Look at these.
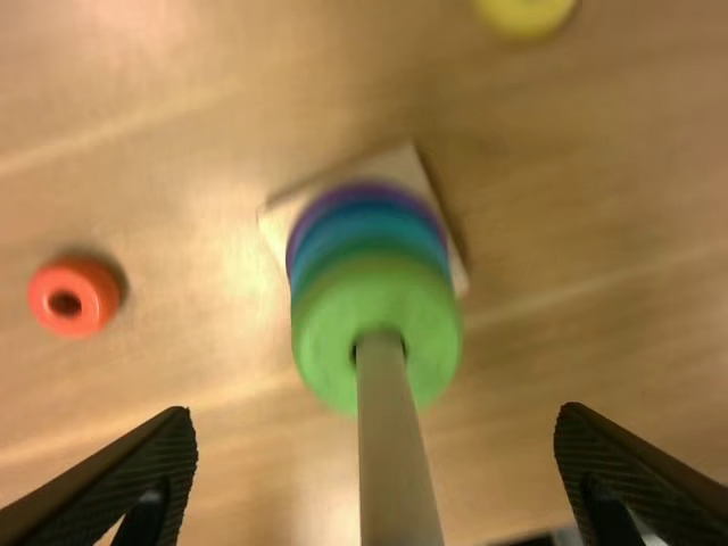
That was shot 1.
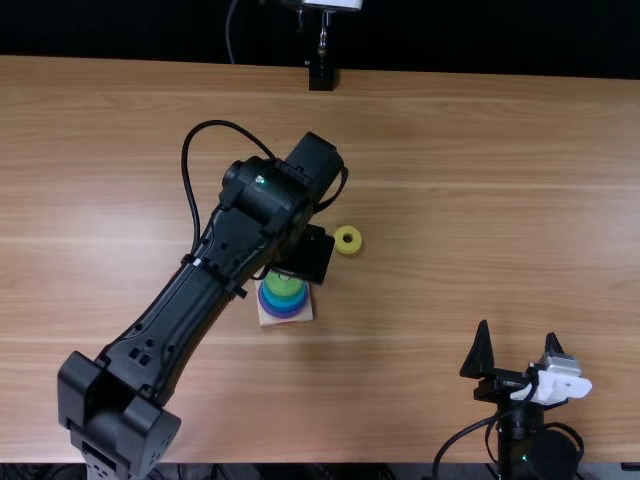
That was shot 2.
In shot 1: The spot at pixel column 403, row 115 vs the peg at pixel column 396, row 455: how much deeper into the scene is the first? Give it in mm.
About 132 millimetres further away.
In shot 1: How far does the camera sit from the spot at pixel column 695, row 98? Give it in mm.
Approximately 224 millimetres.
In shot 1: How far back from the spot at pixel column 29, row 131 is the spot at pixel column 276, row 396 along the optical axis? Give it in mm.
Roughly 58 millimetres.
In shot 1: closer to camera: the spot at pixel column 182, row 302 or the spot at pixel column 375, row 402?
The spot at pixel column 375, row 402 is the nearer one.
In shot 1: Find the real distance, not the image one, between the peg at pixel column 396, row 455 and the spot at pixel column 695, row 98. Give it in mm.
Close to 244 millimetres.
